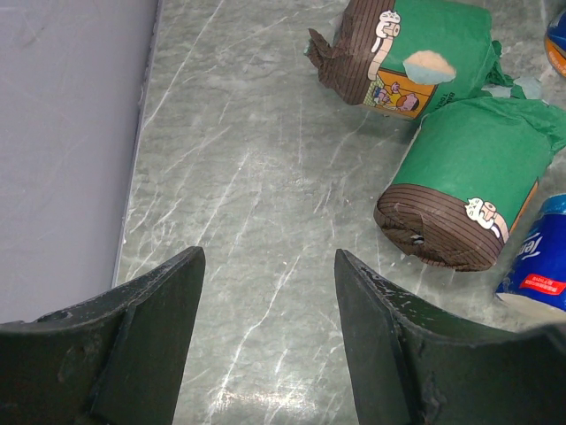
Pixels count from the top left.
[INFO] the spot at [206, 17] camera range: 42 centimeters
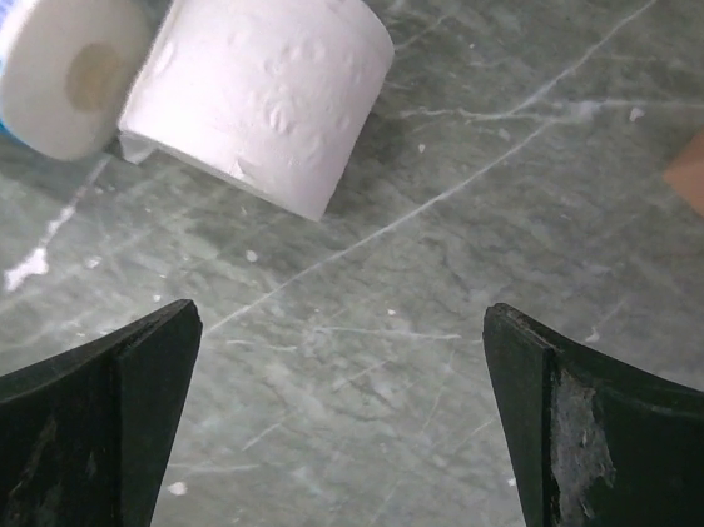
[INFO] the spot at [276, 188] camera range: 23 centimeters
